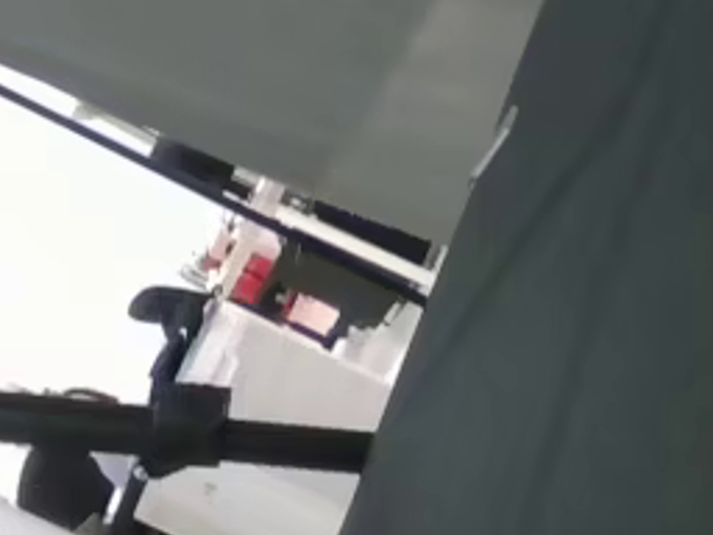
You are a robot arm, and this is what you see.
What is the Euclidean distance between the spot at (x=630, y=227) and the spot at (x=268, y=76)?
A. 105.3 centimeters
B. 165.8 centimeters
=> B. 165.8 centimeters
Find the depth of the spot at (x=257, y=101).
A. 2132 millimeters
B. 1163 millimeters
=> A. 2132 millimeters
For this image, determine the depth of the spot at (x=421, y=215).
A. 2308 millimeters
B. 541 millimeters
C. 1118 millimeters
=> A. 2308 millimeters
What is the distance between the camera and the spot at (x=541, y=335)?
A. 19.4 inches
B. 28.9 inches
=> A. 19.4 inches
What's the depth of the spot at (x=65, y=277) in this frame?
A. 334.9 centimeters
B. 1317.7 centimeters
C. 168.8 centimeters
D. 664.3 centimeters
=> D. 664.3 centimeters
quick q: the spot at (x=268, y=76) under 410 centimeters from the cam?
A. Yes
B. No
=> A. Yes
